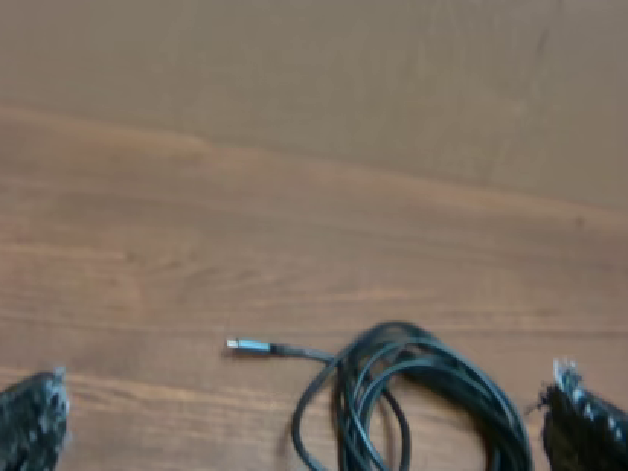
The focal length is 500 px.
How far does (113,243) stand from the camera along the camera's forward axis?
1.292 feet

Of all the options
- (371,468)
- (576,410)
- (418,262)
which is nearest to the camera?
(576,410)

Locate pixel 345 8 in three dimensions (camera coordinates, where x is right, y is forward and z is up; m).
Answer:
(0.034, 0.538, 0.249)

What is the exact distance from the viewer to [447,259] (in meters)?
0.478

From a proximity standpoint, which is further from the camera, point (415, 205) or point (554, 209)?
point (554, 209)

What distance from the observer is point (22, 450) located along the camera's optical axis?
3.22 inches

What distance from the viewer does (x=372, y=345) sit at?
333mm

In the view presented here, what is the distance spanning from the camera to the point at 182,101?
22.84 inches

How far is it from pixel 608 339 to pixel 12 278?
0.469 m

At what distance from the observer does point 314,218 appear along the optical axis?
0.491 metres

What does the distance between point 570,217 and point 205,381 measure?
52.2cm

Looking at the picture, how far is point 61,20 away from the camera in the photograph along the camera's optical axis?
20.76 inches

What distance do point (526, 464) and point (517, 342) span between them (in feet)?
0.431

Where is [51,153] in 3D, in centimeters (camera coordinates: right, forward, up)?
(-26.5, 49.4, 8.3)

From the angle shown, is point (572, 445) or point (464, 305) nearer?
point (572, 445)

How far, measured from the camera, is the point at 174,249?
40.4 centimetres

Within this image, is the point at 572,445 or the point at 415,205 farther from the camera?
the point at 415,205

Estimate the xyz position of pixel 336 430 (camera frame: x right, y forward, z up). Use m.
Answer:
(0.013, 0.290, -0.114)

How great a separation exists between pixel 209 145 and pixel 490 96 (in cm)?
34.4

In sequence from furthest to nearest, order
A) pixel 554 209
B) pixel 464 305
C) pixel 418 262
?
1. pixel 554 209
2. pixel 418 262
3. pixel 464 305

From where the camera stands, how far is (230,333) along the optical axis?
0.338 m

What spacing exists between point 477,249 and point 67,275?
377 millimetres

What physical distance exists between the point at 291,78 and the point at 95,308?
357mm
